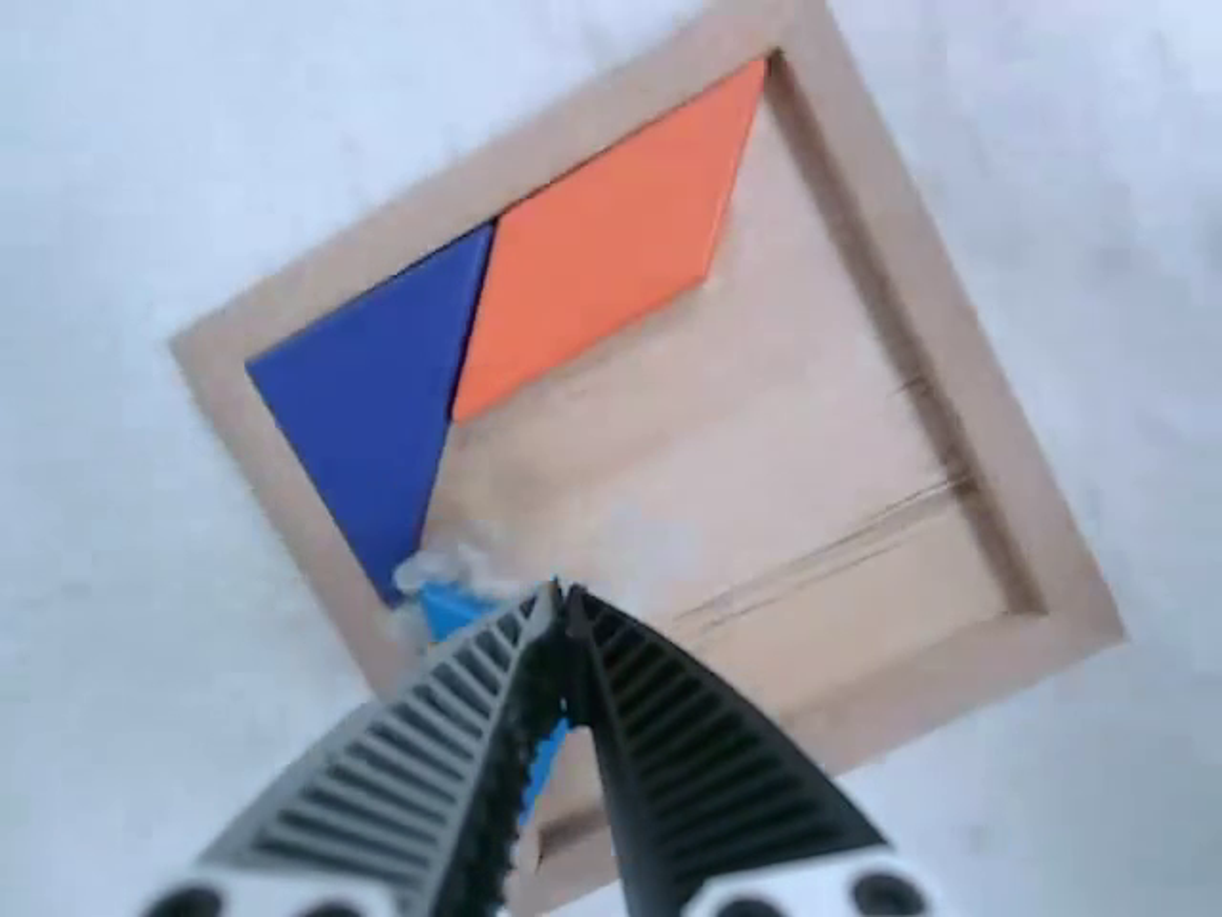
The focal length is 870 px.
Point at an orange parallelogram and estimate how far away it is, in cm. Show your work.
Pixel: (617, 237)
Edges: (569, 174), (651, 310)
Span in the image = √((651 - 569)² + (310 - 174)²) = 159 px
Physical span ≈ 2.4 cm
Distance from the camera = focal length · physical span / span in the image = 870 · 2.4 / 159 = 13.1 cm
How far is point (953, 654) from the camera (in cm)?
14.9
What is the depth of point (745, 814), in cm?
8.8
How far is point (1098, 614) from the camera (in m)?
0.15
